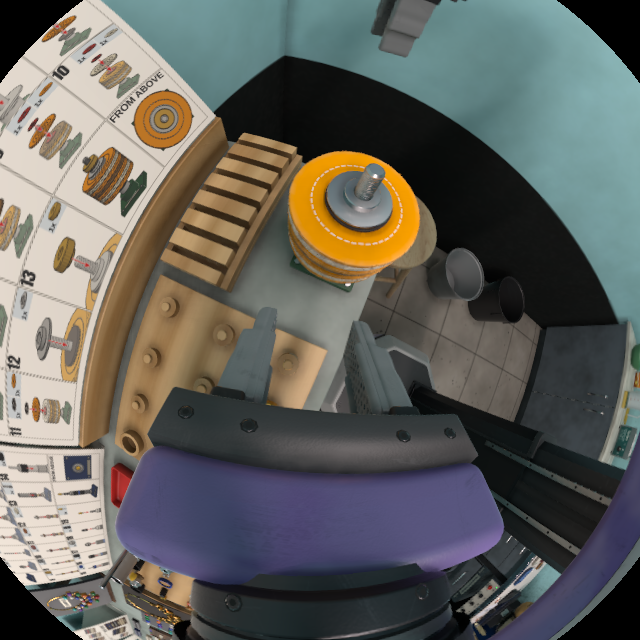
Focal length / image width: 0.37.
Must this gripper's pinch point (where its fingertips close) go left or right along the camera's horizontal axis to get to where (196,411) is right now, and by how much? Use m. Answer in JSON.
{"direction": "left", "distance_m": 0.028}

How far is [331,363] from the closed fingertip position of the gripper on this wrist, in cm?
11.2

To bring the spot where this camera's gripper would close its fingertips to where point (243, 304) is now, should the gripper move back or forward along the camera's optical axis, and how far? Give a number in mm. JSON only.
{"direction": "forward", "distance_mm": 95}

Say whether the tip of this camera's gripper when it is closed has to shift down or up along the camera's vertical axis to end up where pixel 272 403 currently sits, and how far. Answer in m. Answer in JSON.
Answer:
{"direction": "down", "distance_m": 0.075}

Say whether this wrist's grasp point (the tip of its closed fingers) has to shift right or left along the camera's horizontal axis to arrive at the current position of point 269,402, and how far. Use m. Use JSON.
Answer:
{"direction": "left", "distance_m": 0.045}

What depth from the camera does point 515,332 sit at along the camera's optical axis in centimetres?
124.4

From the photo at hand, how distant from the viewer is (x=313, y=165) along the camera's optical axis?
0.502ft

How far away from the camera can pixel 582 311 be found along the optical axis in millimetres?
803

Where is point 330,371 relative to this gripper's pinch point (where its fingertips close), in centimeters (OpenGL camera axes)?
(1.7, -4.7, -10.3)

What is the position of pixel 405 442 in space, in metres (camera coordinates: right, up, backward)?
(0.024, -0.035, -0.059)

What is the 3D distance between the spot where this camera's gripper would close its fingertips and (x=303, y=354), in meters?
0.097

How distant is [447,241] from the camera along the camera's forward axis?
108.2cm

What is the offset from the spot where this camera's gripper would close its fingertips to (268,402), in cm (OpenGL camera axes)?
(-4.6, -7.4, -7.4)

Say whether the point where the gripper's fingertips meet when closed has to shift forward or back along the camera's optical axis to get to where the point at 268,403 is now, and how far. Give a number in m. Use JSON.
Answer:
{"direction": "forward", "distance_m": 0.072}

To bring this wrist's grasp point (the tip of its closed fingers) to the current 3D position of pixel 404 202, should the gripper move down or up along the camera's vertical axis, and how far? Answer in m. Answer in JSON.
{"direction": "up", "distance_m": 0.099}

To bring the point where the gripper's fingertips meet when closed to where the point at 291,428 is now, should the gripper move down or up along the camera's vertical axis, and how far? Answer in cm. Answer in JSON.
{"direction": "down", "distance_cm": 2.0}

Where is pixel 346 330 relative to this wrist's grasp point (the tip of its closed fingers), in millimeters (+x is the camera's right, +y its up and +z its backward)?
(34, -3, -108)
